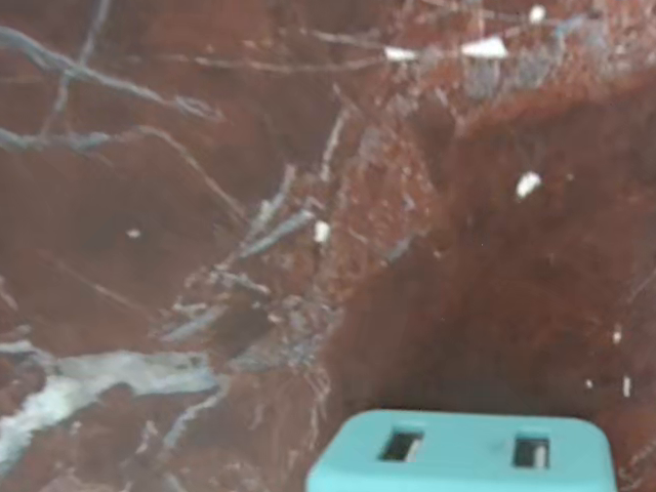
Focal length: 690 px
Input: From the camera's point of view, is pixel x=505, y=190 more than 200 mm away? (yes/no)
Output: No.
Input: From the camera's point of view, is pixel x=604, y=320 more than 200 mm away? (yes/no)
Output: No.
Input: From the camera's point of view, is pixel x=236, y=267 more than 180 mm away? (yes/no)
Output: No.
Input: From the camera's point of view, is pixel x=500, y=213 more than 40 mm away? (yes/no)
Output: Yes.
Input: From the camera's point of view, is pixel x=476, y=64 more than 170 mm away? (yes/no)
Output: No.
